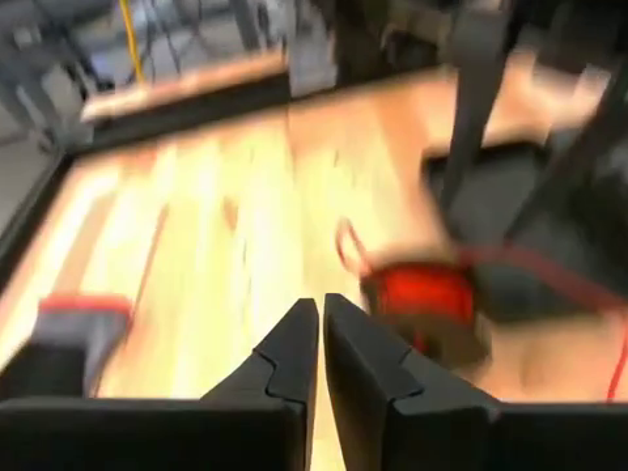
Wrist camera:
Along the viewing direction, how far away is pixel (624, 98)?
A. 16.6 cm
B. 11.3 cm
A.
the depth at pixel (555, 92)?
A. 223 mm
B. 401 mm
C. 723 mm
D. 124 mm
B.
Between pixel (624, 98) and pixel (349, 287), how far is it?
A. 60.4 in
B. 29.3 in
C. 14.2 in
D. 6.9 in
D.
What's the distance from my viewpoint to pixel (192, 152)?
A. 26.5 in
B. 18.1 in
B.
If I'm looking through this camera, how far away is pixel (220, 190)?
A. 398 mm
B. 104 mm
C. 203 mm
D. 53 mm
A.
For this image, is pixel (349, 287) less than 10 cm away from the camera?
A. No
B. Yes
A.
